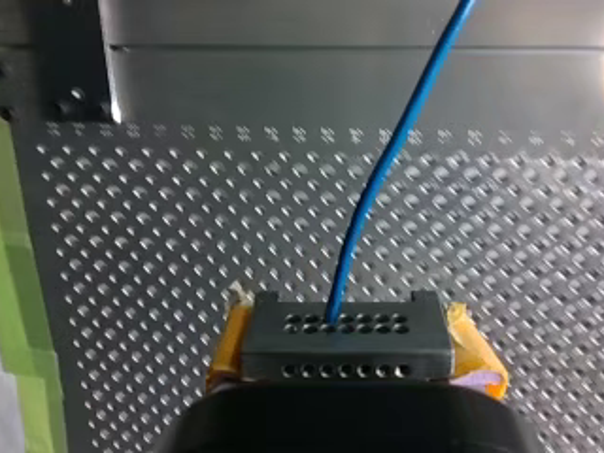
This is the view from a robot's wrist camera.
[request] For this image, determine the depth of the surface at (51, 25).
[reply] 40 cm
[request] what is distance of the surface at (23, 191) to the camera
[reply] 45 cm
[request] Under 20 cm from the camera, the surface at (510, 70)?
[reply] no
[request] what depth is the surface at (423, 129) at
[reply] 38 cm
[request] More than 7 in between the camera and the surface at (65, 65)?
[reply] yes
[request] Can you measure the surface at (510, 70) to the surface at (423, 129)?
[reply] 7 cm
